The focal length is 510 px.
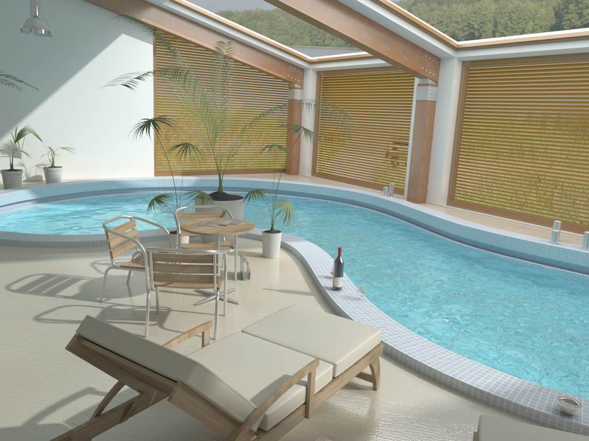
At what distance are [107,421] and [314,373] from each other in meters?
1.02

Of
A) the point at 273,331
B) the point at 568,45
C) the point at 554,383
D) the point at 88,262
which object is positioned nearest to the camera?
the point at 273,331

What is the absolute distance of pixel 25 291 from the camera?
15.9 ft

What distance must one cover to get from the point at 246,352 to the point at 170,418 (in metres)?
0.62

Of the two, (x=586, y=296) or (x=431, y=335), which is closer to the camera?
(x=431, y=335)

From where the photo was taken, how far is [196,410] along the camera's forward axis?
1.95 meters

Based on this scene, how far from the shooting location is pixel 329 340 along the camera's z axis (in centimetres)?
310

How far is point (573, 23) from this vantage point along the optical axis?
1539cm

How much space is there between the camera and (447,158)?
1078 cm

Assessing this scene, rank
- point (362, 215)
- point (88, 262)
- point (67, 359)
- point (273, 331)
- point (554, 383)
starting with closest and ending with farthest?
point (273, 331), point (67, 359), point (554, 383), point (88, 262), point (362, 215)

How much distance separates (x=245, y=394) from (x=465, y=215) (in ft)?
27.3

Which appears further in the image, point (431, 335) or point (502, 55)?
point (502, 55)

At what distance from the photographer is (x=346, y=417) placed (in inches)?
121

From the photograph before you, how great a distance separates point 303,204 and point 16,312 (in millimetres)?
7994

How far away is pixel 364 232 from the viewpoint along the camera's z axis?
9200 millimetres

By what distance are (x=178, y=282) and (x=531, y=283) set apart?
487 centimetres

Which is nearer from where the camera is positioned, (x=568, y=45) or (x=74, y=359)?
(x=74, y=359)

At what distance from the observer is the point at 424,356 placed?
12.3 ft

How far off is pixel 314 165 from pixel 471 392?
1194 centimetres

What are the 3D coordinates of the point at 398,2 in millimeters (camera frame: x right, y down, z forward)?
(3712, -7824, 18236)

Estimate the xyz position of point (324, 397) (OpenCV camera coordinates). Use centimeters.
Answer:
(16, 96, 277)

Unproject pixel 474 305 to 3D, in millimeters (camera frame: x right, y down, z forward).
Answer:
(2051, 972, 5802)

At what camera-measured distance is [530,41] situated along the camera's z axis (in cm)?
887
